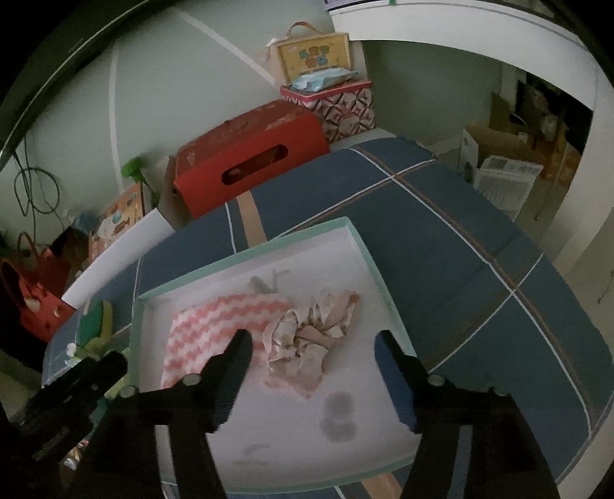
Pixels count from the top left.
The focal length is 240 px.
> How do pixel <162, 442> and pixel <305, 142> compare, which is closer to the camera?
Pixel <162, 442>
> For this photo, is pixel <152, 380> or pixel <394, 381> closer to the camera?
Pixel <394, 381>
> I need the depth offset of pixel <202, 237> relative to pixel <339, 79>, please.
Roughly -8.4 cm
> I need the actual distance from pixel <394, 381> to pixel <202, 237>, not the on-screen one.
Roughly 34.3 cm
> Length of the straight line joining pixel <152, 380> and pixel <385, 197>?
Roughly 37.3 cm
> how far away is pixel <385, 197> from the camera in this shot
Roughly 28.2 cm
